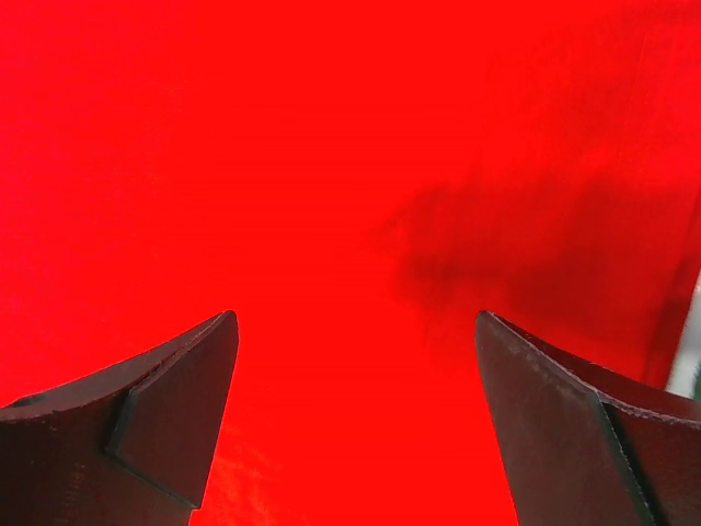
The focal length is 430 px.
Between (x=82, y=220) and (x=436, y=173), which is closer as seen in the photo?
(x=436, y=173)

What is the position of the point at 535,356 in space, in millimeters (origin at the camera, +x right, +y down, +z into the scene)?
(41, 20, 101)

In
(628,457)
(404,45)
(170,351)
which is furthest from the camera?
(404,45)

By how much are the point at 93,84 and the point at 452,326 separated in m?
0.18

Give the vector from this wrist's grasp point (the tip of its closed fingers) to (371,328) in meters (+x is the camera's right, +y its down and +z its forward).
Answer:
(0.007, 0.007, 0.034)

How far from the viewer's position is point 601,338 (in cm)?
14.7

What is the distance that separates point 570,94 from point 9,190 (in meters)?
0.28

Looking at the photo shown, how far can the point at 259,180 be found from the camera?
0.17 m

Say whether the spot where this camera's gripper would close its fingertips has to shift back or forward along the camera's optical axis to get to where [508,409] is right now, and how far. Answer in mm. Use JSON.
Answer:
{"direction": "back", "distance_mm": 33}

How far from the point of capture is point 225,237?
0.633ft

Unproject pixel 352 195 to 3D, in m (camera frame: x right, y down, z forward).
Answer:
(-0.003, -0.028, 0.160)

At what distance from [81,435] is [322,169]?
0.384 feet

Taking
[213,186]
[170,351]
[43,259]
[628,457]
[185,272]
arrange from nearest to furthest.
[628,457] < [170,351] < [213,186] < [185,272] < [43,259]

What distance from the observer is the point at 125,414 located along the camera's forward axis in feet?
0.26

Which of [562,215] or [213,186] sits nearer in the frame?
[562,215]

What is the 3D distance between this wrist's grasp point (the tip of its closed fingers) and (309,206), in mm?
51

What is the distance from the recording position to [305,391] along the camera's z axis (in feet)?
0.70

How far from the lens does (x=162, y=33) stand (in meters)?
0.16

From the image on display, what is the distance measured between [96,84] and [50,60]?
0.090 feet

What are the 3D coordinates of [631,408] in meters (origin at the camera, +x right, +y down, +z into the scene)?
(0.043, 0.022, 0.067)

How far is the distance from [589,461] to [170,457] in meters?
0.09

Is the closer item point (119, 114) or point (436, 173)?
point (436, 173)

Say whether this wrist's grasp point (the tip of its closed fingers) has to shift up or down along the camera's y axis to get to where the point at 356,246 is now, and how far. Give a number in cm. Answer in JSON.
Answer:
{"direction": "up", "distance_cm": 2.7}

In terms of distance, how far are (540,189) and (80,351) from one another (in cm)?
29.3

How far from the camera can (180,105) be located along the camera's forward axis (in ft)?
0.56

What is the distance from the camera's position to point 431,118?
139mm

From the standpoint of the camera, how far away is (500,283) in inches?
6.05
